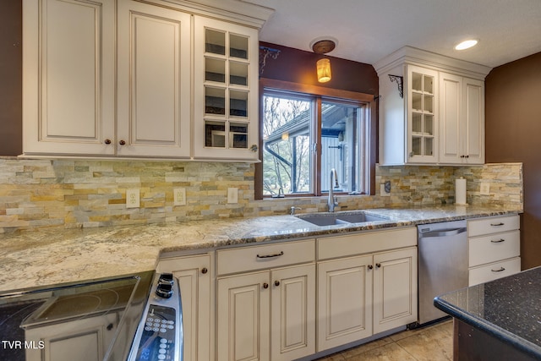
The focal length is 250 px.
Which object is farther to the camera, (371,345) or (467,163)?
(467,163)

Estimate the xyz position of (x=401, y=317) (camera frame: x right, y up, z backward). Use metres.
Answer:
(0.97, -1.01, -1.84)

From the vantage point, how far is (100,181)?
1595 mm

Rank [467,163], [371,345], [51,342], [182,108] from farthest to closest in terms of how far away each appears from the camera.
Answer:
1. [467,163]
2. [371,345]
3. [182,108]
4. [51,342]

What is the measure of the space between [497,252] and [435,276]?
34.3 inches

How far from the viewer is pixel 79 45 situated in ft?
4.33

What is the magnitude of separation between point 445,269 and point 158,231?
215cm

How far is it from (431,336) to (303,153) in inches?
69.5

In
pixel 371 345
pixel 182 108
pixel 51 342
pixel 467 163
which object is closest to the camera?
pixel 51 342

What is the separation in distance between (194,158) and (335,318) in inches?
53.7

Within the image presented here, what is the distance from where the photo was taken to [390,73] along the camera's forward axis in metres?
2.39

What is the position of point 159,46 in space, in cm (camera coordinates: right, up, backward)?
(-65, 78, -146)

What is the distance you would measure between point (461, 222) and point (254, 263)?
1.77 m

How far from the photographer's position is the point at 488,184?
8.79ft

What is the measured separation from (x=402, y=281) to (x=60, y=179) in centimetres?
239

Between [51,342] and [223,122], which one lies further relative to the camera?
[223,122]

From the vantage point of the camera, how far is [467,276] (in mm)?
2090

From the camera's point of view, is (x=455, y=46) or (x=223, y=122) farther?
(x=455, y=46)

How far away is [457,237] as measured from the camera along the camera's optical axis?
202 centimetres

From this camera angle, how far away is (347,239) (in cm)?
162

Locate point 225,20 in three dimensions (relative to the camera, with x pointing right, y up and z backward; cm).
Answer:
(-29, 104, -162)

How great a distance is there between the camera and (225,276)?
4.43 ft

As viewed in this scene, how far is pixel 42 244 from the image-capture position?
1.23 meters
